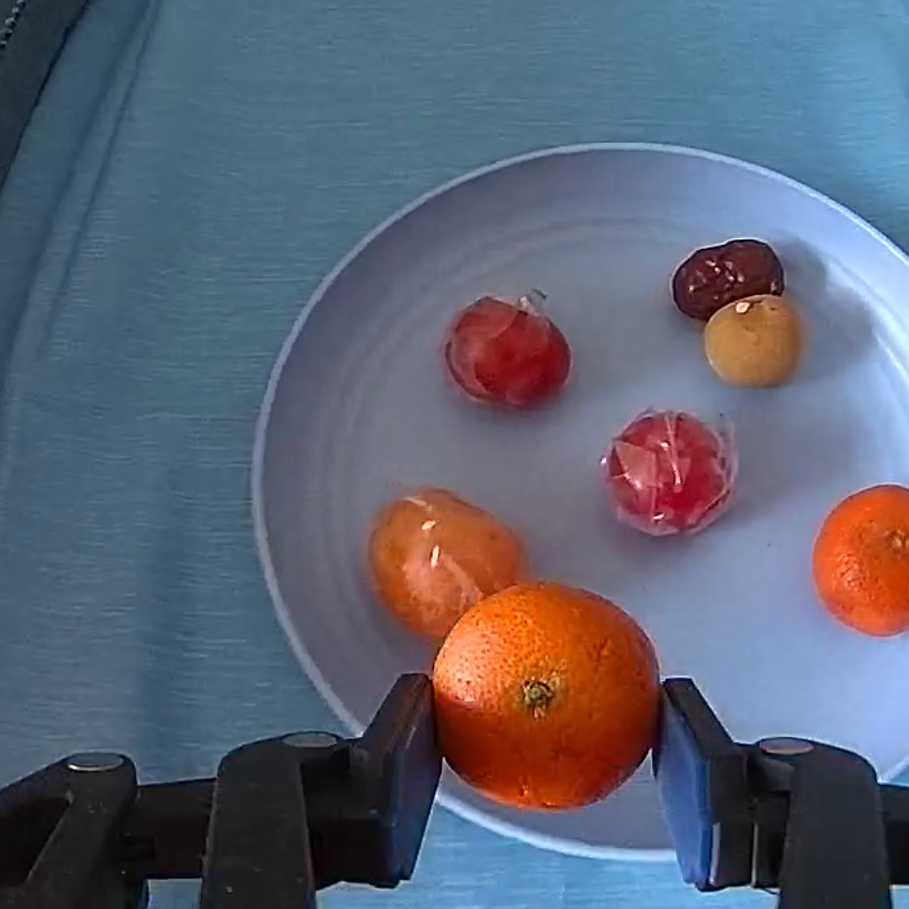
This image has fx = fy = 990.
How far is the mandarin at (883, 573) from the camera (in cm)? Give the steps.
Actual size ≈ 3.8 cm
Edge pixels: (883, 484), (883, 638)
Size in pixels = 638 − 484 = 154 px
Distance from the camera = focal length × actual size ÷ size in pixels = 990 × 3.8 ÷ 154 = 24.4 cm
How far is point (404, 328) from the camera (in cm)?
26.6
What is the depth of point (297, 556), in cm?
23.2
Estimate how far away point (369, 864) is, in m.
0.10
